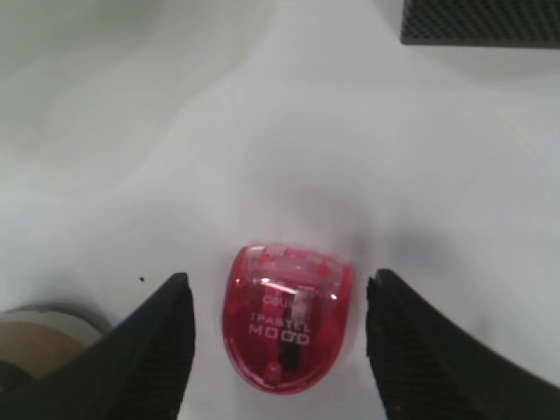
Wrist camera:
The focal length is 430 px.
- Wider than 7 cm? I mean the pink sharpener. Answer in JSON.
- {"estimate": false}
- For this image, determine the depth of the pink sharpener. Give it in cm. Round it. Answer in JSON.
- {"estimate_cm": 12}
